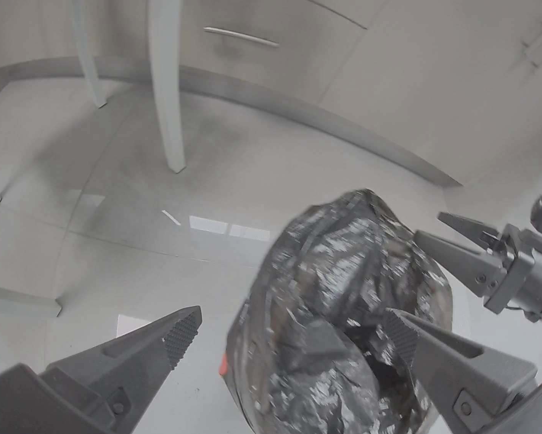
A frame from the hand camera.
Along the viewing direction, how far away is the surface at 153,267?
32.1 centimetres.

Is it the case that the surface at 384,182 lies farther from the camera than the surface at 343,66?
Yes.

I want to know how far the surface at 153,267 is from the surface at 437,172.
105.7 centimetres.

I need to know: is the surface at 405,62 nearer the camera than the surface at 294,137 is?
Yes.

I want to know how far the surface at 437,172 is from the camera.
68.9 centimetres.

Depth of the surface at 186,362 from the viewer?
27.4 centimetres.

